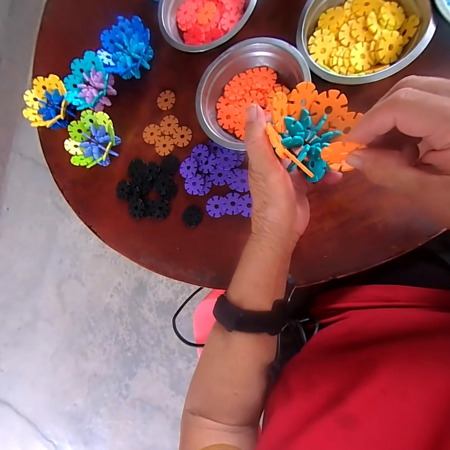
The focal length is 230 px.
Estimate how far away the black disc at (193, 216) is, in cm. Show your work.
Edges: (192, 204), (192, 227)
Physical size ≈ 3.4 cm
Size in pixels = 227 - 204 = 23 px
Distance = focal length · physical size / size in pixels = 230 · 3.4 / 23 = 34.0 cm
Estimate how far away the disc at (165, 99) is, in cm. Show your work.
Edges: (166, 89), (166, 110)
Physical size ≈ 3.4 cm
Size in pixels = 110 - 89 = 21 px
Distance = focal length · physical size / size in pixels = 230 · 3.4 / 21 = 37.2 cm
